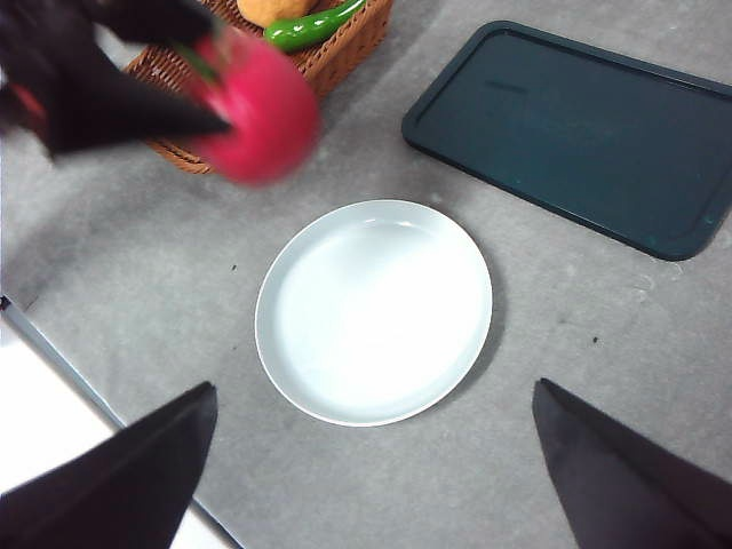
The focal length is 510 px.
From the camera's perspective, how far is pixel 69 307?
1.608ft

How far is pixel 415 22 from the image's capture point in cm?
54.8

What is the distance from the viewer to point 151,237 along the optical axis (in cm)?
50.4

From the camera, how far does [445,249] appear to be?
410mm

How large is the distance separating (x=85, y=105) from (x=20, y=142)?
0.514 m

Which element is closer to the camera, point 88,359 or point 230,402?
point 230,402

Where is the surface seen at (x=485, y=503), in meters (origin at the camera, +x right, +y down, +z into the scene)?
(0.071, 0.148, 0.331)

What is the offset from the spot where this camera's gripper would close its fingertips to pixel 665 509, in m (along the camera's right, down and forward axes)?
(0.041, 0.005, -0.048)

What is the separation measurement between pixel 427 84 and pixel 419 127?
0.058m

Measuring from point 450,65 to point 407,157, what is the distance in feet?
0.351

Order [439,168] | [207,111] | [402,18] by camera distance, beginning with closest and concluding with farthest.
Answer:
[207,111], [439,168], [402,18]

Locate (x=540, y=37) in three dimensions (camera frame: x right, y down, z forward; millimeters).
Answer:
(155, -222, 487)

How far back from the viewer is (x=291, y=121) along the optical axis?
247mm

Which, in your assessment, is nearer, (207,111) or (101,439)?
(207,111)

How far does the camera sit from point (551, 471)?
4.42 inches

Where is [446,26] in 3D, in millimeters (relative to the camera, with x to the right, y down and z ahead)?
(74, -253, 533)

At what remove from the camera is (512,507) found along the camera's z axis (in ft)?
1.071

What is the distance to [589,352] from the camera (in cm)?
35.6

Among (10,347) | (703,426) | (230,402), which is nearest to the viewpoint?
(703,426)

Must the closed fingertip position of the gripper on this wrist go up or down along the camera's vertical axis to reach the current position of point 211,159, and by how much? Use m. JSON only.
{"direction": "up", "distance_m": 0.086}

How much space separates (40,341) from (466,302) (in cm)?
39.6

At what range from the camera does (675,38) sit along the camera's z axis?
45.6 centimetres

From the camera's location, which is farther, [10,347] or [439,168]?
[10,347]

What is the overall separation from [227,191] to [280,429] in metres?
0.243

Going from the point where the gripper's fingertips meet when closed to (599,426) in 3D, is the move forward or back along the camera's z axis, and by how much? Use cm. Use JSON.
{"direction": "back", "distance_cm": 2.7}

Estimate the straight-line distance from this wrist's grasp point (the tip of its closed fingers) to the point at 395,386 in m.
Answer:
0.257

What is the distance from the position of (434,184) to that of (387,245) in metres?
0.072
